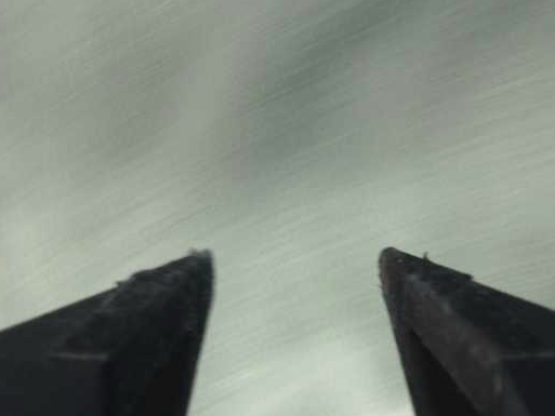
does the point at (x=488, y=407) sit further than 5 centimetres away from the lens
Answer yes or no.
yes
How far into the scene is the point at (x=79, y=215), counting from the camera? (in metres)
Estimated at 0.274 metres.
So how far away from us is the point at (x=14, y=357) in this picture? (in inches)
3.3 inches, roughly.
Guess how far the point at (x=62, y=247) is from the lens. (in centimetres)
The point at (x=62, y=247) sits about 27.7 centimetres away.
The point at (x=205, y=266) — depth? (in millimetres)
Around 141 millimetres.
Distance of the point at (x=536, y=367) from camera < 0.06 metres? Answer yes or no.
no
